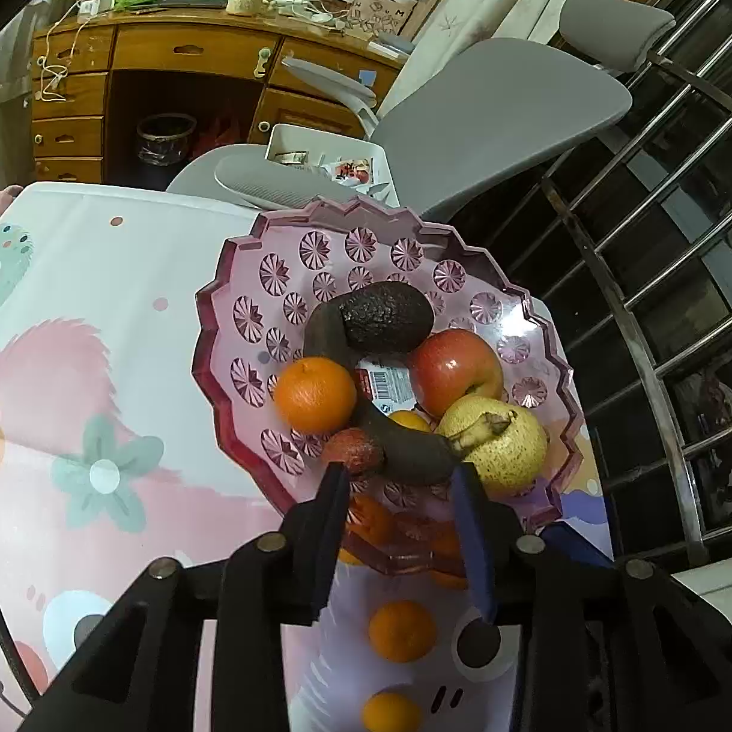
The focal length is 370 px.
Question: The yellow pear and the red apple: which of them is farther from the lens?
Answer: The red apple

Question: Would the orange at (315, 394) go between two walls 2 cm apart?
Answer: Nope

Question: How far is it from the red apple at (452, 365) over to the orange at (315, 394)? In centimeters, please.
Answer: 9.9 cm

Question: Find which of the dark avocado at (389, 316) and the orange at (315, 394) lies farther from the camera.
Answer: The dark avocado

